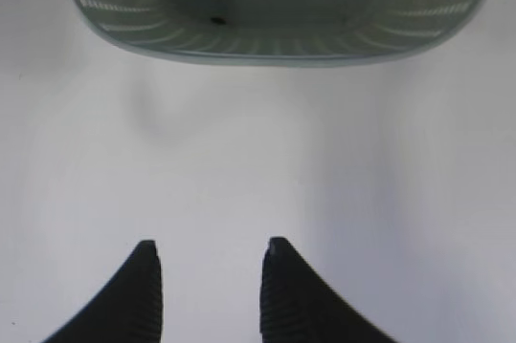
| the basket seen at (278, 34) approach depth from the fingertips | 14 cm |
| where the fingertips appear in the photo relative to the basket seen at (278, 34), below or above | Below |
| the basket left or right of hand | Right |
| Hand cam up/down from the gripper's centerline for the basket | Up |
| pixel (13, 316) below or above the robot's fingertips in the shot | Below |
